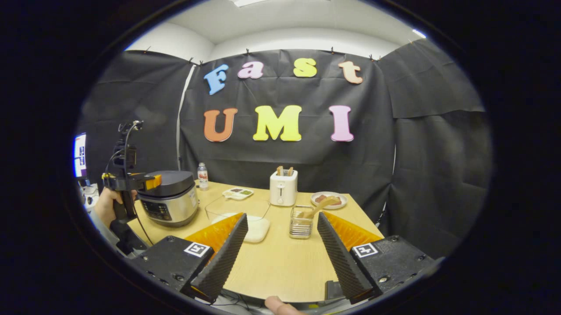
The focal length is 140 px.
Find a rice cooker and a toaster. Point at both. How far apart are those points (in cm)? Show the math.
Rice cooker: pixel (168, 203), depth ~ 31.9 cm
Toaster: pixel (283, 188), depth ~ 63.6 cm
Offset in the image plane ~ 37.2 cm
Depth offset = 63.6 - 31.9 = 31.7 cm
Total distance = sqrt(offset in the image plane**2 + depth offset**2) = sqrt(37.2**2 + 31.7**2) = 48.9 cm
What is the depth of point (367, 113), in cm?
84.0
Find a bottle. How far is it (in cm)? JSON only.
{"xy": [202, 176], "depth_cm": 75.0}
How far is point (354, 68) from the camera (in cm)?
83.3
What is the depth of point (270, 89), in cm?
96.0
